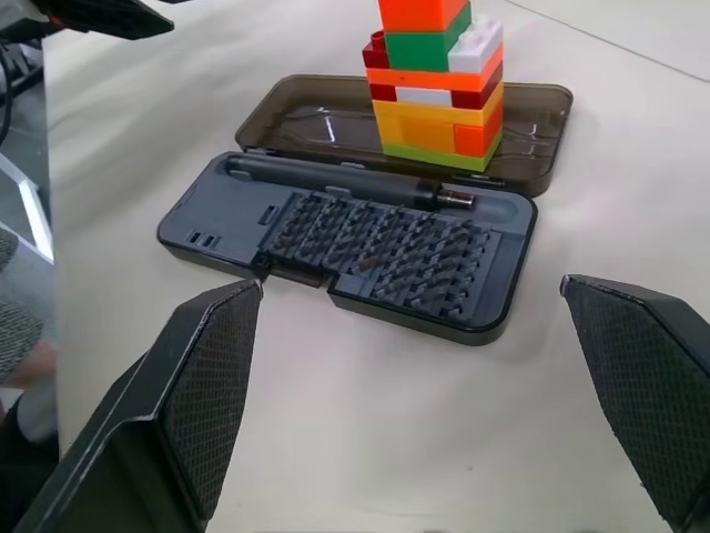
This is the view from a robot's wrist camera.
how far away is the spot at [492, 304] from the camera in this shot
Answer in centimetres. Round it. Answer in a sentence.
The distance between the lens and the spot at [492, 304] is 19 cm.
The screwdriver bit case at pixel [365, 260] closer than the spot at [571, 138]? Answer yes or no.
yes
Is it the spot at [428, 227] or the spot at [205, 152] that's farther from the camera? Answer in a sentence.
Comparing the spot at [205, 152] and the spot at [428, 227], the more distant object is the spot at [205, 152].
distance from the spot at [251, 232] to the screwdriver bit case at pixel [365, 260]? Answer in centimetres. Round it. Answer in a sentence.
The distance from the spot at [251, 232] to the screwdriver bit case at pixel [365, 260] is 7 cm.
What is the distance between the camera and the spot at [214, 134]? Answer in centimetres. Round it. Answer in a sentence.
In this image, the depth of the spot at [214, 134] is roughly 34 cm.
Measure how much further back the spot at [253, 130] is relative to the spot at [251, 232]. Answer in centimetres. Round it. Answer in a sentence.
The distance from the camera to the spot at [253, 130] minus the distance to the spot at [251, 232] comes out to 6 cm.
